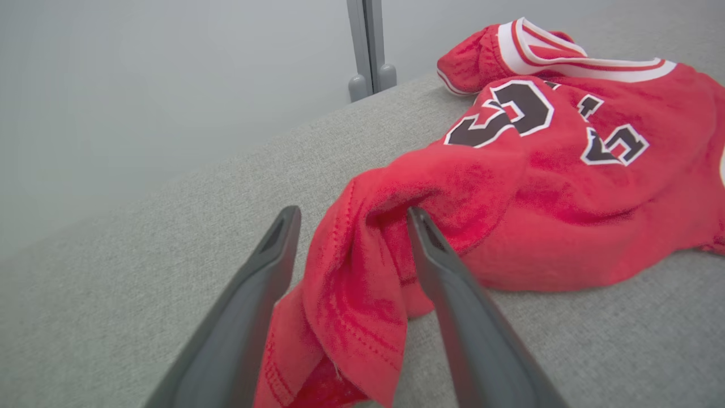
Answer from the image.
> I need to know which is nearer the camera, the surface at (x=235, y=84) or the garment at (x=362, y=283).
garment at (x=362, y=283)
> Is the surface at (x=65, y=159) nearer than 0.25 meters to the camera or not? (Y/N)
N
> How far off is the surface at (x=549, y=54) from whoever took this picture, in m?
0.203
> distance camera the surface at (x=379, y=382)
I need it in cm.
9.6
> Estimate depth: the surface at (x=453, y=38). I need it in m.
0.592
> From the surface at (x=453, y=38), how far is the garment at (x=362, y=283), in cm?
64.6
